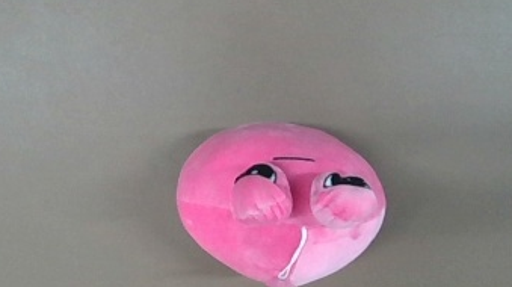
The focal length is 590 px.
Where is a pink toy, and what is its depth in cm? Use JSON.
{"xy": [278, 200], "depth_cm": 42.4}
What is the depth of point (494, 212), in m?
0.624
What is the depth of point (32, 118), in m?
0.617
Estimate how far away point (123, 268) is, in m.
0.629
